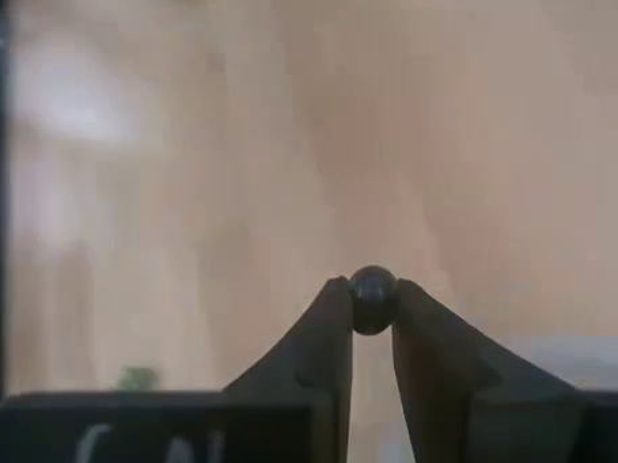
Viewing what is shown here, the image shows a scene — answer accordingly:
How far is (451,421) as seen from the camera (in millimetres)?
64

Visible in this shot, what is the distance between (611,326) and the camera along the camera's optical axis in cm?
17.2

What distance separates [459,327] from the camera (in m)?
0.076

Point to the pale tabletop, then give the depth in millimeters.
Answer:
[514, 150], 208 millimeters

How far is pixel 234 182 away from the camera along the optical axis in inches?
11.21

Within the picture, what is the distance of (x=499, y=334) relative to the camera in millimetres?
191

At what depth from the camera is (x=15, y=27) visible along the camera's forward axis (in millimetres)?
488

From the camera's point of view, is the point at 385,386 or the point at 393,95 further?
the point at 393,95

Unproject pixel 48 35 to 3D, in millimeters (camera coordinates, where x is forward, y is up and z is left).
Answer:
(451, 196, 260)

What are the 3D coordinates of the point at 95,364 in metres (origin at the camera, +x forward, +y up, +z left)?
(0.297, -0.088, 0.140)

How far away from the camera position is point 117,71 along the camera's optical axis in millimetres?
379

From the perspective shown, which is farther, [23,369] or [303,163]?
[23,369]

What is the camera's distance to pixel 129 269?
1.010 feet

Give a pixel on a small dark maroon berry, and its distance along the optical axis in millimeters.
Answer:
(374, 300), 98 millimeters

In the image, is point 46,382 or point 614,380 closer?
point 614,380

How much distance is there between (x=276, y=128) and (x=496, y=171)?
13.8cm

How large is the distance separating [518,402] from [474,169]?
18.1 cm

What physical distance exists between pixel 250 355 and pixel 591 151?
20.0 cm

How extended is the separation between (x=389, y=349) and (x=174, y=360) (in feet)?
0.442
